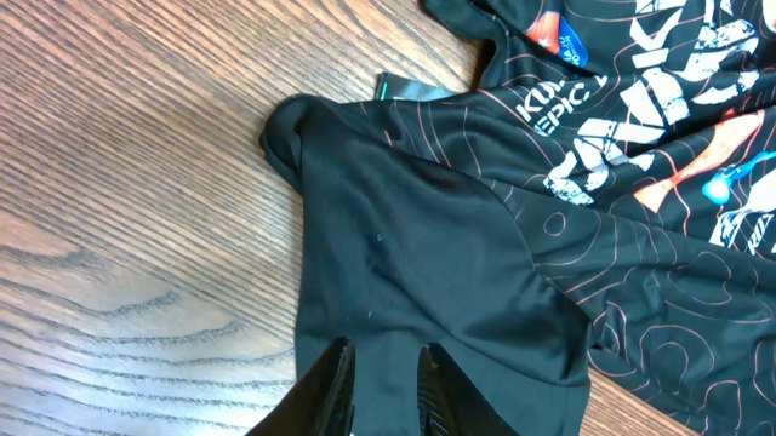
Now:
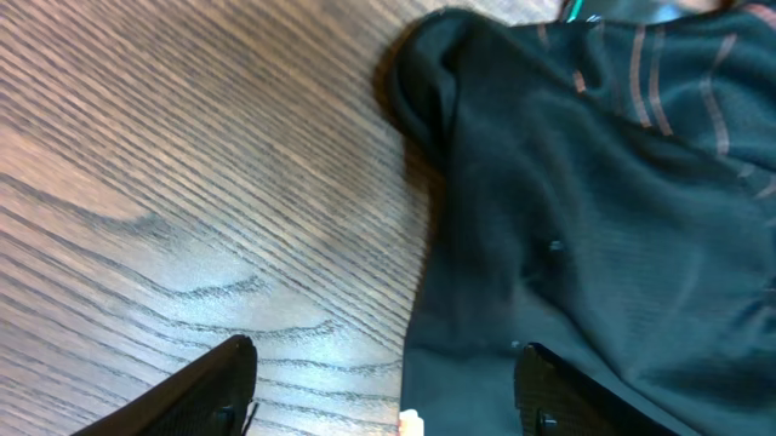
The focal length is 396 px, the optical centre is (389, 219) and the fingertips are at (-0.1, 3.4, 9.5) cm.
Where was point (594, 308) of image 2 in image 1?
[421, 283]
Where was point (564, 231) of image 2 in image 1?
[381, 228]
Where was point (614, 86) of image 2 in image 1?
[409, 138]
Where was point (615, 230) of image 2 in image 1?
[420, 226]
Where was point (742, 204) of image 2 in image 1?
[494, 203]
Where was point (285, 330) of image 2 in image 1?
[197, 333]
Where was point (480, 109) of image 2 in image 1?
[316, 155]
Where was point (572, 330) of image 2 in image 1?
[410, 302]
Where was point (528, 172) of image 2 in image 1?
[350, 191]
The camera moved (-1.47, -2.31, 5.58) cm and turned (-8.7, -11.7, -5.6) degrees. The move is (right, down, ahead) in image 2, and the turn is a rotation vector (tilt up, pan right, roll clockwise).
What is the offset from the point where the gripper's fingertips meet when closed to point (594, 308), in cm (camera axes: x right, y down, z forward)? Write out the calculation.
In image 1: (421, 283)
Lens distortion: small
Without the rotation = (421, 283) rotated by (8.7, 11.7, 5.6) degrees = (500, 230)
Parallax in x = 500 − 594 = -94 px
Pixels from centre = 500 − 389 = 111 px
Depth = (focal length × move right − pixels from centre × move ahead) / parallax = (396 × (-1.47) − 111 × 5.58) / (-94) = (-582.12 − 619.38) / (-94) = -1201.5 / (-94) = 12.8 cm
Right of the camera = (x − centre x) × depth / focal length = (594 − 389) × 12.8 / 396 = 6.6 cm
Down from the camera = (y − centre y) × depth / focal length = (308 − 219) × 12.8 / 396 = 2.9 cm
Offset = (right, down, depth) − fingertips = (6.6, 2.9, 12.8) − (-0.1, 3.4, 9.5) = (6.7, -0.5, 3.3) cm
If I closed now, would that point be between the fingertips? no
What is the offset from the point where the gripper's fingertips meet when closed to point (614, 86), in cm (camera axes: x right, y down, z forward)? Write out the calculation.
In image 1: (409, 138)
Lens distortion: small
Without the rotation = (409, 138) rotated by (8.7, 11.7, 5.6) degrees = (507, 75)
Parallax in x = 507 − 614 = -107 px
Pixels from centre = 507 − 389 = 118 px
Depth = (focal length × move right − pixels from centre × move ahead) / parallax = (396 × (-1.47) − 118 × 5.58) / (-107) = (-582.12 − 658.44) / (-107) = -1240.56 / (-107) = 11.6 cm
Right of the camera = (x − centre x) × depth / focal length = (614 − 389) × 11.6 / 396 = 6.6 cm
Down from the camera = (y − centre y) × depth / focal length = (86 − 219) × 11.6 / 396 = -3.9 cm
Offset = (right, down, depth) − fingertips = (6.6, -3.9, 11.6) − (-0.1, 3.4, 9.5) = (6.7, -7.3, 2.1) cm
If I closed now, would that point be between the fingertips? no
